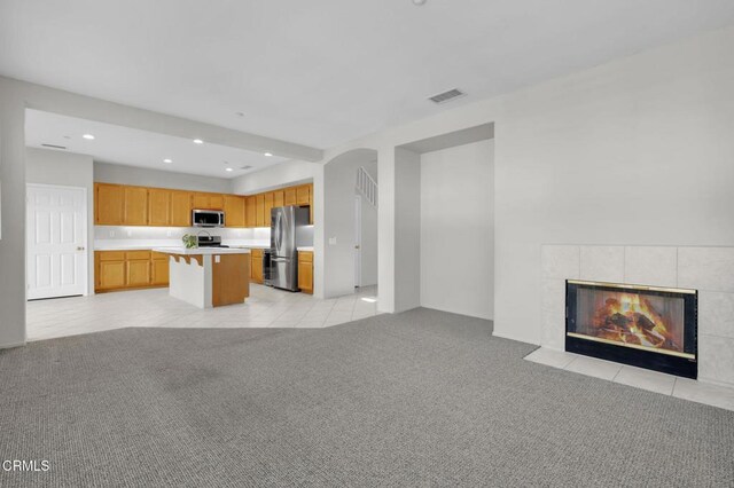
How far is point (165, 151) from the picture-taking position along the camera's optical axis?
244 inches

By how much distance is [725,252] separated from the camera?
262 cm

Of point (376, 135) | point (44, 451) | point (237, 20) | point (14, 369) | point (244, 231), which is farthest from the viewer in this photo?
point (244, 231)

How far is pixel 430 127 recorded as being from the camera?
452 centimetres

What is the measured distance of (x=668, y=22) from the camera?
2535mm

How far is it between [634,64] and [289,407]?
4.05 meters

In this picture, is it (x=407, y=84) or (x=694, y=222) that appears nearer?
(x=694, y=222)

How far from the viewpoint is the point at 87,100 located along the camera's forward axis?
3.84m

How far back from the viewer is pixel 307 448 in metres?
1.86

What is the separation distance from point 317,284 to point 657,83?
5391 millimetres

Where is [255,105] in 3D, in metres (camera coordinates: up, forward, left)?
(1.69, 4.13, 1.37)

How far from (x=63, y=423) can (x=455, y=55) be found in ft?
13.0

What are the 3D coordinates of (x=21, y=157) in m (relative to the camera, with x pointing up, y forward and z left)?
(0.91, 3.52, 3.61)

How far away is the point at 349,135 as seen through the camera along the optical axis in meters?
5.39

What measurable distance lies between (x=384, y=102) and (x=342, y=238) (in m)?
3.08

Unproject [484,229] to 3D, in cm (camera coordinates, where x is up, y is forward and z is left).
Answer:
(20, 476, -166)

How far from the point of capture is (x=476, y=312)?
4871mm

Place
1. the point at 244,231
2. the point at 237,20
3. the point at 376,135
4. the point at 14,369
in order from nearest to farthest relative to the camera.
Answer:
the point at 237,20, the point at 14,369, the point at 376,135, the point at 244,231

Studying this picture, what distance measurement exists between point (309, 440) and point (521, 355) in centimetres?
231

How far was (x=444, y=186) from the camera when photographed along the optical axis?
519 cm

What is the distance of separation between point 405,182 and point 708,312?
11.9 ft

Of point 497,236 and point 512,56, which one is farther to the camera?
point 497,236

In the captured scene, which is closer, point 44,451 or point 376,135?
point 44,451
